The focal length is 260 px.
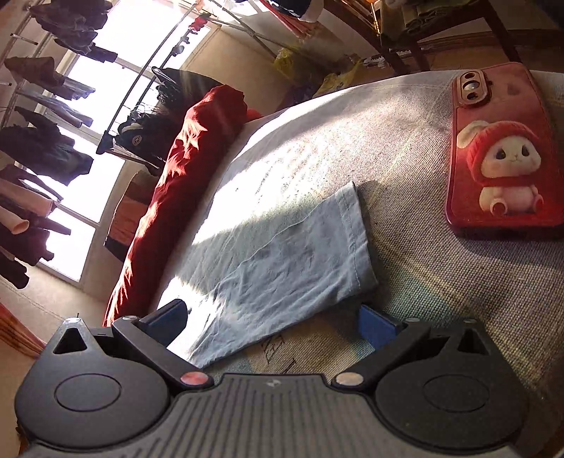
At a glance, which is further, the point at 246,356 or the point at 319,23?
the point at 319,23

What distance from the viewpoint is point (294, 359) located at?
0.16 m

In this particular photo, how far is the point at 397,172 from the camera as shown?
0.17 metres

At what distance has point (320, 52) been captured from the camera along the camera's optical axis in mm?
1508

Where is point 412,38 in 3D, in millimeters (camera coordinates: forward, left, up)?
(400, -317, 464)

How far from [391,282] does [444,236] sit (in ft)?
0.12

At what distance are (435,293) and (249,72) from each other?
8.778ft

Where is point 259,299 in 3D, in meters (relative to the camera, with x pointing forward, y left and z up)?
(0.221, 0.012, -0.049)

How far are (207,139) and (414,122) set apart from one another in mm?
672

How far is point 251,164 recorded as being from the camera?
462 mm

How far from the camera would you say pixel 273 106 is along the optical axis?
2328mm

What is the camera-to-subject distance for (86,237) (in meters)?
2.29

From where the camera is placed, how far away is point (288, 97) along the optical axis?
2.27 metres

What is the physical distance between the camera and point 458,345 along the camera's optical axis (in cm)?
6.1

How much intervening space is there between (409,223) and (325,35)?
5.734ft

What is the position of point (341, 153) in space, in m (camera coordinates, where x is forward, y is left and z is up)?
(0.238, -0.065, 0.086)

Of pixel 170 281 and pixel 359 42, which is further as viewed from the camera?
pixel 359 42

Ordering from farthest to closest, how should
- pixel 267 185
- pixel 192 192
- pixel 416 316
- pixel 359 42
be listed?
pixel 359 42
pixel 192 192
pixel 267 185
pixel 416 316

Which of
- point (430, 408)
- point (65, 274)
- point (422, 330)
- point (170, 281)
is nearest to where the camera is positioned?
point (430, 408)

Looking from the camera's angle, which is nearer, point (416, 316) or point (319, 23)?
point (416, 316)

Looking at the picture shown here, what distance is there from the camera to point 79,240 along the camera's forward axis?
7.475 feet

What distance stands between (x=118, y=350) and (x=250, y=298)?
16.5cm

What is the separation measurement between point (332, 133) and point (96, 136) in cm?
259.0
